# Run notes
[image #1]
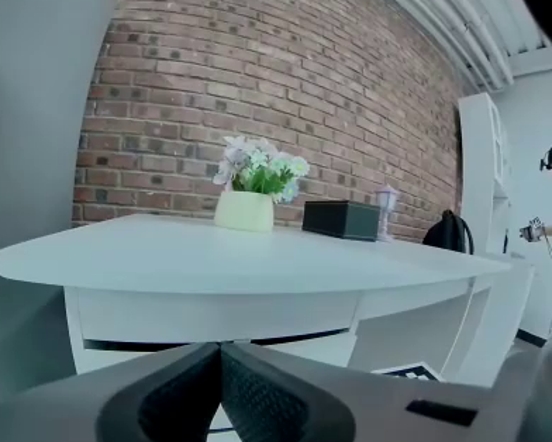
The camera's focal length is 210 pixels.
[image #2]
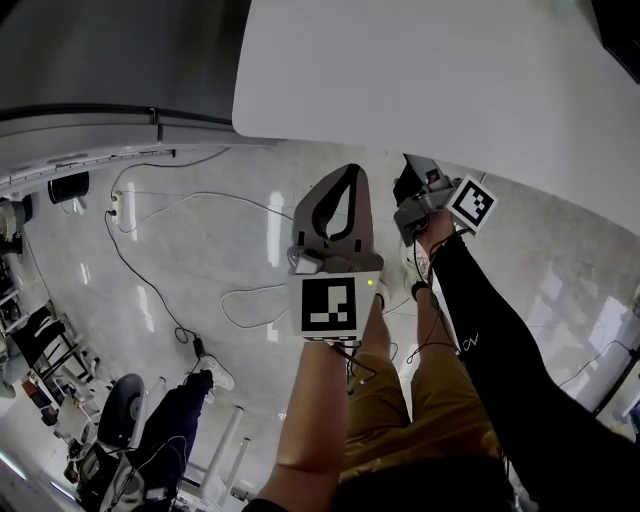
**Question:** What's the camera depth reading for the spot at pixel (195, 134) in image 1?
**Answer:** 66 centimeters.

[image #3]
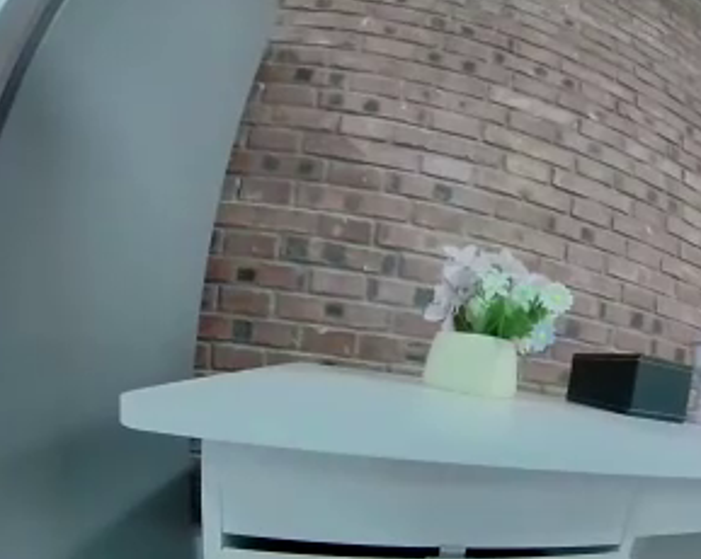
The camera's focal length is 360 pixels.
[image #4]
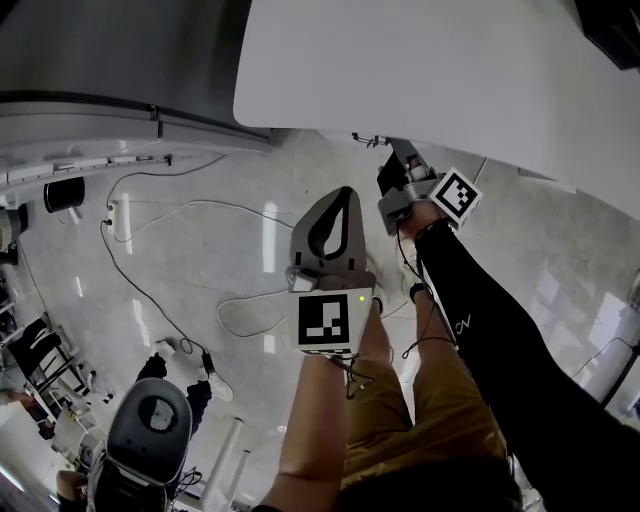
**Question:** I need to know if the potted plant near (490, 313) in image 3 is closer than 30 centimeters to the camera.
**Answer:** No.

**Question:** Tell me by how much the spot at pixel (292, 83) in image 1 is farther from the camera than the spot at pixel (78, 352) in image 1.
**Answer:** 70 centimeters.

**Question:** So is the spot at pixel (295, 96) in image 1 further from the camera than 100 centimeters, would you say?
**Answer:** No.

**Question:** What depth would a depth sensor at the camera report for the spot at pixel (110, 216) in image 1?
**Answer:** 55 centimeters.

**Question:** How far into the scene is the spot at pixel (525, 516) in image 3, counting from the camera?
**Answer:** 19 centimeters.

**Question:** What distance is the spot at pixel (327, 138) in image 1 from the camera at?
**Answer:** 91 centimeters.

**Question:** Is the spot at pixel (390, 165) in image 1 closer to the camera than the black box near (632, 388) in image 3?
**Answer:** No.

